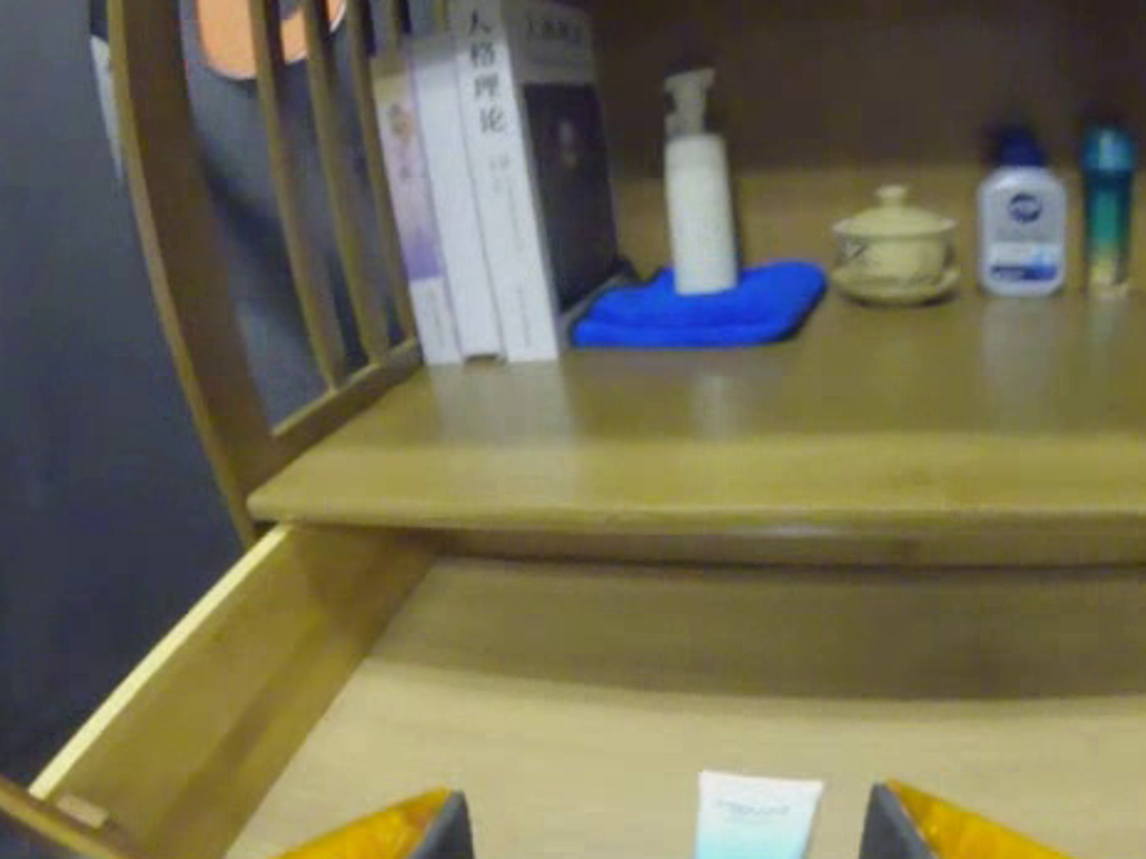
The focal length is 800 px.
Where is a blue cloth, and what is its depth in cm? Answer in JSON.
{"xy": [634, 318], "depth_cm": 47.8}
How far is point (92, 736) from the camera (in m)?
0.214
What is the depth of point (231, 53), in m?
0.772
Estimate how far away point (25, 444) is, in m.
0.811
